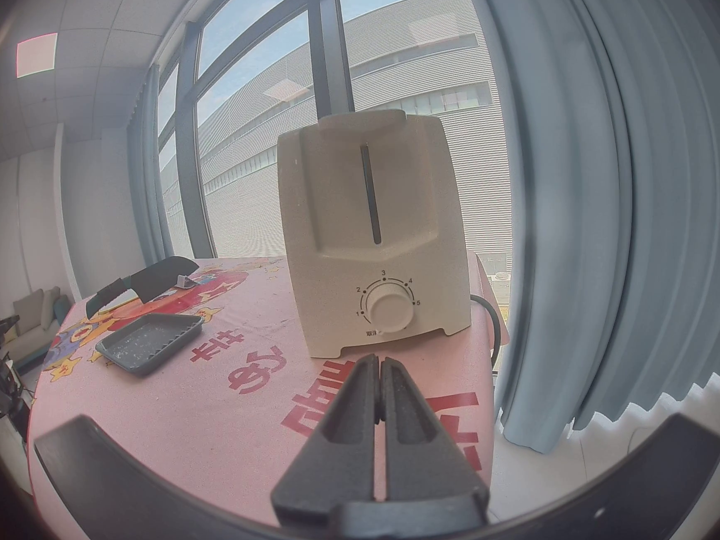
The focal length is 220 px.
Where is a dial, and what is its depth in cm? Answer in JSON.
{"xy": [388, 303], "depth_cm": 12.9}
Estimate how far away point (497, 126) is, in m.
0.527
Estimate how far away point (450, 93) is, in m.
0.552
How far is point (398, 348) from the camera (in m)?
0.153
